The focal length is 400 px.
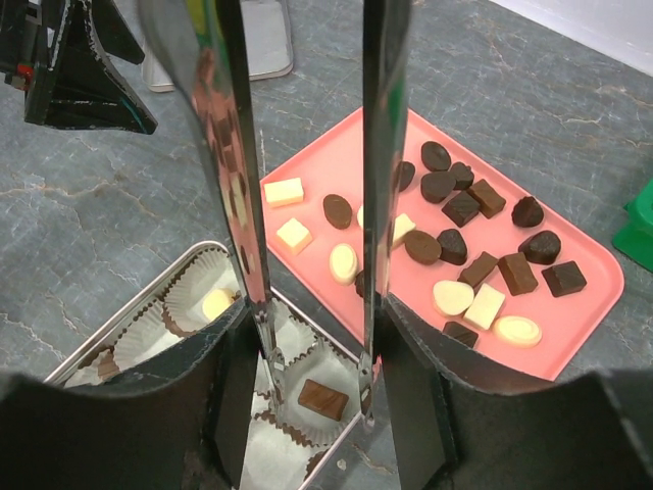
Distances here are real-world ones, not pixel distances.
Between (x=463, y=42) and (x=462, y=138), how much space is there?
0.527 ft

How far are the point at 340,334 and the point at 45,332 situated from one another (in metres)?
0.261

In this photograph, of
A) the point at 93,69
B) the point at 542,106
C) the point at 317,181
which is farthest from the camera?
the point at 542,106

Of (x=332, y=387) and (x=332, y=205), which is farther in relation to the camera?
(x=332, y=205)

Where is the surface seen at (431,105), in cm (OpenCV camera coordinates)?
(12.2, -16.1, 45.6)

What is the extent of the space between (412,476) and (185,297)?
0.275 metres

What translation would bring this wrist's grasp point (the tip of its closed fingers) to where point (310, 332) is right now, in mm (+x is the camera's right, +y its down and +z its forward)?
(-9, 47, 164)

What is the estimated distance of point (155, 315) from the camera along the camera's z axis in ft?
1.057

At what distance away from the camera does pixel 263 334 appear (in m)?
0.127

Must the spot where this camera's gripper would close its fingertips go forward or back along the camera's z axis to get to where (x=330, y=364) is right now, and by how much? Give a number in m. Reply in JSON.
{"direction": "forward", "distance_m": 0.165}

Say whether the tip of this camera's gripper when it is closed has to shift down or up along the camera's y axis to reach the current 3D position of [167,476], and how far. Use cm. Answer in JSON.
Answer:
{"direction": "down", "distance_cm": 1.7}

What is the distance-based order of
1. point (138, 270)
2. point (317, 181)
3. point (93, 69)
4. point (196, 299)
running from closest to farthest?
point (93, 69), point (196, 299), point (138, 270), point (317, 181)

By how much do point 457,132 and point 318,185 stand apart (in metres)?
0.168

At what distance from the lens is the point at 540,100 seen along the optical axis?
17.92 inches

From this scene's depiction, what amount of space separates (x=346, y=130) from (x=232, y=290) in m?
0.218

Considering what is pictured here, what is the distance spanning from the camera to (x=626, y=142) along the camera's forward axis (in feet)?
1.395

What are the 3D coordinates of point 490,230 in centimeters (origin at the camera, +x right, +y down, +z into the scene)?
(15.8, -1.5, 38.0)

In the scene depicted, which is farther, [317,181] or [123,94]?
[317,181]

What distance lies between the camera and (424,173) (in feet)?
1.341

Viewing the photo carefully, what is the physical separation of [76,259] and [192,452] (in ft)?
1.244

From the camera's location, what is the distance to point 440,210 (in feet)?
1.279

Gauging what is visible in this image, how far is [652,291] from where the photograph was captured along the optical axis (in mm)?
350

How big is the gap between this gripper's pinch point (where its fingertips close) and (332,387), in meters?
0.185

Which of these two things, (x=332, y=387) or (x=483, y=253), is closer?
(x=332, y=387)

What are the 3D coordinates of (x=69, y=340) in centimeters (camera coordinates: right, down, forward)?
(-22.3, 8.3, 34.6)

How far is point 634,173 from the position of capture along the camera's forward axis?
1.336 ft

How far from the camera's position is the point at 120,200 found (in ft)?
1.346
